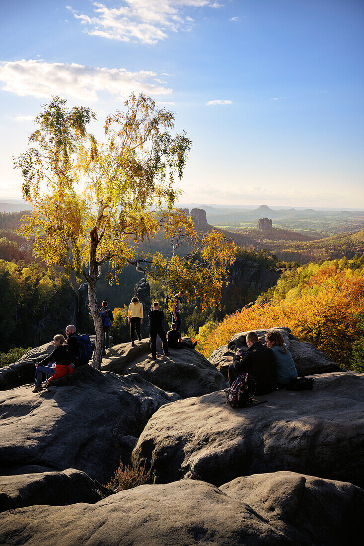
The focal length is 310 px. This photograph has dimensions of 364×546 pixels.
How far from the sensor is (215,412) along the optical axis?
757cm

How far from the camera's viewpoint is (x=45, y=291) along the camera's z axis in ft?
254

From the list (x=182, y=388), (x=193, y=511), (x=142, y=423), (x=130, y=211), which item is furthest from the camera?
(x=130, y=211)

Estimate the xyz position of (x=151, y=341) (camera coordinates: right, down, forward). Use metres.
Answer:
(-1.49, 3.39, 15.27)

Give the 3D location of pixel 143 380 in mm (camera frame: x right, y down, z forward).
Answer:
(-1566, 4424, 12680)

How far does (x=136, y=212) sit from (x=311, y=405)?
13086 mm

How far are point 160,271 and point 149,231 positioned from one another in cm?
246

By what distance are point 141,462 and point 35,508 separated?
11.4 feet

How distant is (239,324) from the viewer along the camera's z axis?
4225 centimetres

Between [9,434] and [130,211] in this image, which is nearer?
[9,434]

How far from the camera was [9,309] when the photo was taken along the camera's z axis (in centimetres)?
6700

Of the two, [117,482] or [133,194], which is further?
[133,194]

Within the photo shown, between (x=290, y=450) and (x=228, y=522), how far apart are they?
248cm

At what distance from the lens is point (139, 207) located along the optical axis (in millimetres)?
17109

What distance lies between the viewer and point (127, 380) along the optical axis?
12.0m

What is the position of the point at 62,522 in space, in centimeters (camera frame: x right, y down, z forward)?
(-154, 323, 401)

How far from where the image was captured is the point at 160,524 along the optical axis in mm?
3799

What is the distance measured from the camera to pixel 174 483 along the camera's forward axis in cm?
527

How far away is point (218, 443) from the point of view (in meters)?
6.44

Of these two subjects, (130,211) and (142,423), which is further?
(130,211)

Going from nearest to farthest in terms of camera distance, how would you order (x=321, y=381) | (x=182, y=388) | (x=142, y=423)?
(x=321, y=381)
(x=142, y=423)
(x=182, y=388)

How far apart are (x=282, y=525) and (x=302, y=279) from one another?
7784 cm

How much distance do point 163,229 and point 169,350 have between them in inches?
286
